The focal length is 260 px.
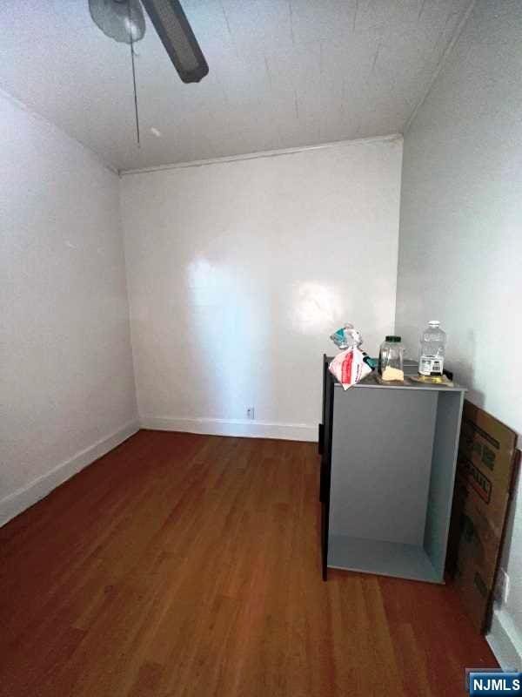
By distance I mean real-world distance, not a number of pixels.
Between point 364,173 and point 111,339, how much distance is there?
102 inches

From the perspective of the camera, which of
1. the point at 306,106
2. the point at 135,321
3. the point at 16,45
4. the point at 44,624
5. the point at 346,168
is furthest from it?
the point at 135,321

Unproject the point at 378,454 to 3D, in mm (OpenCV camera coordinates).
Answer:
(604, 541, 1319)

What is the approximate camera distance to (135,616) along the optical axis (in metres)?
1.07

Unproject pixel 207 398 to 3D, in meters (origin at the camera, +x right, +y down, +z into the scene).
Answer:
(-0.54, 0.51, 2.60)

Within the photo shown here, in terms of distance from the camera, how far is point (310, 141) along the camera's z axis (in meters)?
2.05

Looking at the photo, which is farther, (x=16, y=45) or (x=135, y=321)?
(x=135, y=321)

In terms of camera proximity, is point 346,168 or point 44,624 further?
point 346,168

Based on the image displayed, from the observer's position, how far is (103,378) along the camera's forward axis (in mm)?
2305

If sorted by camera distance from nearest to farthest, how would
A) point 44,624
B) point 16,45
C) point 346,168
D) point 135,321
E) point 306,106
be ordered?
1. point 44,624
2. point 16,45
3. point 306,106
4. point 346,168
5. point 135,321

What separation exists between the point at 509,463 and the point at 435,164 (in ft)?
5.03

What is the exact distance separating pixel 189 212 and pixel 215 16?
1.32 meters

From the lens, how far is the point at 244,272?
92.4 inches

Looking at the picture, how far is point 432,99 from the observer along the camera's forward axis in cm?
149

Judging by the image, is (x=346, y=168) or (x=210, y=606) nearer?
(x=210, y=606)

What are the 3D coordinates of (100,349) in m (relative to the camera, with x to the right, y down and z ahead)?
(-1.42, 0.01, 2.27)

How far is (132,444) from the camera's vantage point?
2.47 metres

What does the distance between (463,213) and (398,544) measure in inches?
66.0

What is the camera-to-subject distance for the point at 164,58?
4.33 feet

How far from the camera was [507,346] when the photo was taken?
930 millimetres

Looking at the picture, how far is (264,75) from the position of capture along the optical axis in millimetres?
1446

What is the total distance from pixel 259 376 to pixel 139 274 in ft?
5.09

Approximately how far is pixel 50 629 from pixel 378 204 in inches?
122
